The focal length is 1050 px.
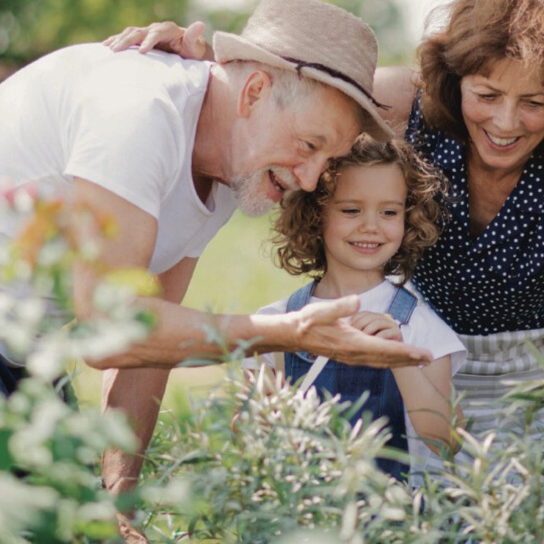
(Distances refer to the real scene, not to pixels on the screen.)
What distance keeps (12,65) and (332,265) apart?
11.2 metres

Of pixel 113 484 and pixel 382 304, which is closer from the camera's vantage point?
pixel 113 484

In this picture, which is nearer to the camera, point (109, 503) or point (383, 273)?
point (109, 503)

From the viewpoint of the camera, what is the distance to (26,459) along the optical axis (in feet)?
3.86

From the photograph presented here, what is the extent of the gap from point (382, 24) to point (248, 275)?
129 ft

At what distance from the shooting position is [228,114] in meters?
2.44

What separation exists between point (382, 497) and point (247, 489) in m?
0.23

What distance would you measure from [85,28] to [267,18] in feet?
48.9

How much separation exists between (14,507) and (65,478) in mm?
124

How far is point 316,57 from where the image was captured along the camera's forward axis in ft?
7.91

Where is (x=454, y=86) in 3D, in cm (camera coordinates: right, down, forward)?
(51, -51, 290)

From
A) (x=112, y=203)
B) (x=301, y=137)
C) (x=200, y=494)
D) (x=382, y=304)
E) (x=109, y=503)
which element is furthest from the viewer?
(x=382, y=304)

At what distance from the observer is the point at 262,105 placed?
2414mm

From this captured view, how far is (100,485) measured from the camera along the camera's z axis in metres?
1.85

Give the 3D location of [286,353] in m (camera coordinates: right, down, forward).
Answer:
(0.04, 0.23, 3.03)

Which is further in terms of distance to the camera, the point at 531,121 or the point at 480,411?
the point at 531,121

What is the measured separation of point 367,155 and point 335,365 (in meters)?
0.59

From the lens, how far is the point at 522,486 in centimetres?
157

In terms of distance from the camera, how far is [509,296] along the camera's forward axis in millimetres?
3034

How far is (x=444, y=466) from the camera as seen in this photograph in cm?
192

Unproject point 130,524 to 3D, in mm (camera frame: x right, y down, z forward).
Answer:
(-245, 438, 1835)

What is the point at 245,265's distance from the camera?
8831mm

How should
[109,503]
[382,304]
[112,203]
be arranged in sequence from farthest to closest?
1. [382,304]
2. [112,203]
3. [109,503]
